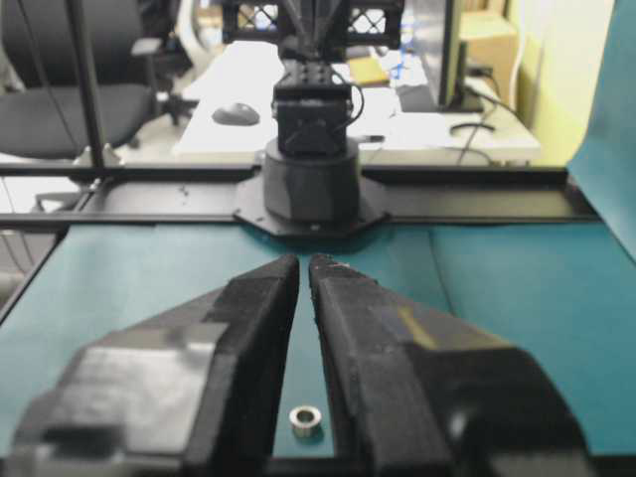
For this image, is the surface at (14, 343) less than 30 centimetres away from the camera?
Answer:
No
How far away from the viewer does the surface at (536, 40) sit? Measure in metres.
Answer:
About 2.052 metres from the camera.
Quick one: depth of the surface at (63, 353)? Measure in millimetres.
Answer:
Roughly 505 millimetres.
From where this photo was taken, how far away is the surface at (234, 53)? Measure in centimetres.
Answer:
Depth: 148.3 centimetres.
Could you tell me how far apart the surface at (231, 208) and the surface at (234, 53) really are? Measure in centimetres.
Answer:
Approximately 87.2 centimetres.
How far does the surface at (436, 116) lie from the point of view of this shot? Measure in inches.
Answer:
Its depth is about 44.3 inches.
